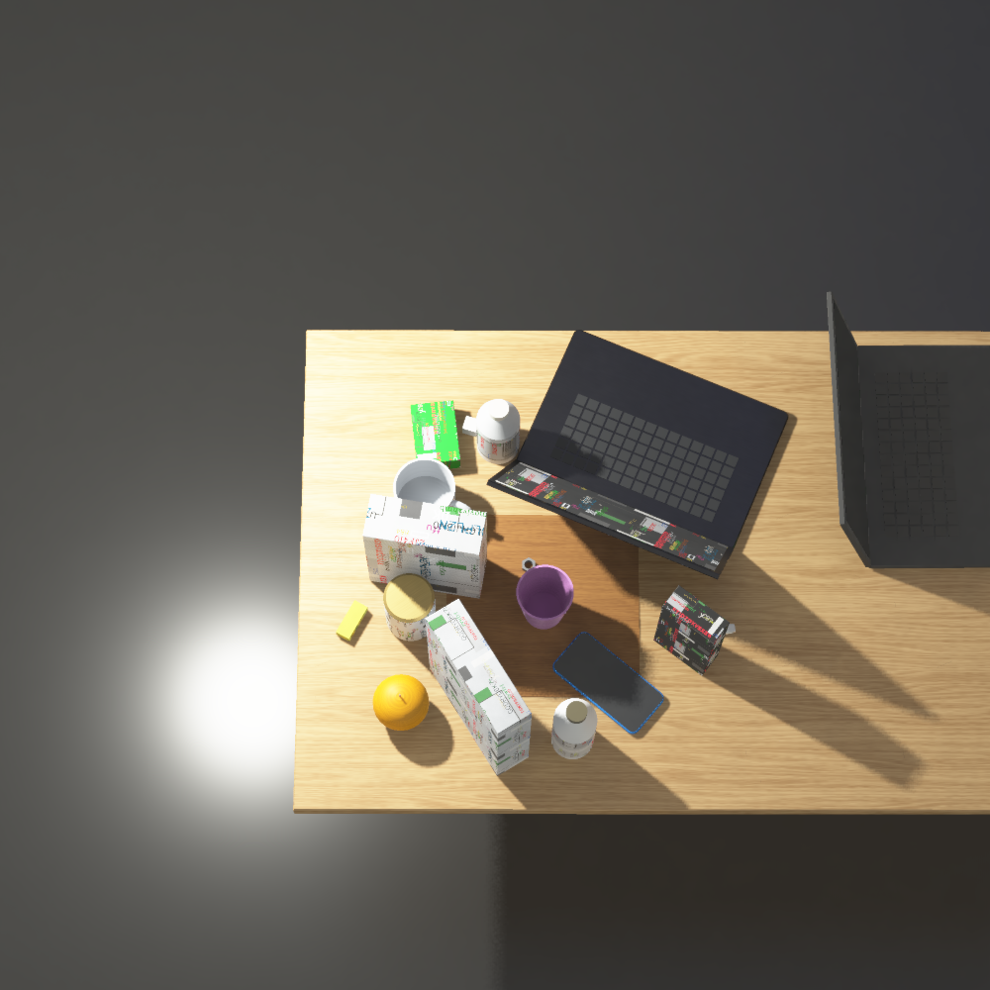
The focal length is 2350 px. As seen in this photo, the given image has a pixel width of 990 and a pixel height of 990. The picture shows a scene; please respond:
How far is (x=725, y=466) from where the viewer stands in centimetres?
355.0

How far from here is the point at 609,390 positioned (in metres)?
3.590

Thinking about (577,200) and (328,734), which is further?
(577,200)

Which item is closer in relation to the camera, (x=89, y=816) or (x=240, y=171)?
(x=89, y=816)

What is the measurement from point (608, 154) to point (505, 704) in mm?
1741

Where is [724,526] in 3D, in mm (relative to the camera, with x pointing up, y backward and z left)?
(-47, -3521, -343)

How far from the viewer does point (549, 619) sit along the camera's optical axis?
338.7 centimetres

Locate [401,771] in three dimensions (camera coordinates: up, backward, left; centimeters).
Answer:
(-40.1, -341.2, 13.6)

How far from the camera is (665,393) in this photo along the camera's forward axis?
3589 mm

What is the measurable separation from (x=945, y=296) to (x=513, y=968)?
4.997 feet

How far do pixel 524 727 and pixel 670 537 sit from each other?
0.396 metres

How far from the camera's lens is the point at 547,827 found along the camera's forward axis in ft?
13.715

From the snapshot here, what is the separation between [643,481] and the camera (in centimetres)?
354.2

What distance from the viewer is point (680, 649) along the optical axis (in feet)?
11.224

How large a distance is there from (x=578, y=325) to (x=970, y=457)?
44.10 inches

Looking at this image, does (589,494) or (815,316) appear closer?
(589,494)

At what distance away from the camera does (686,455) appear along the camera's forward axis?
3.557 m
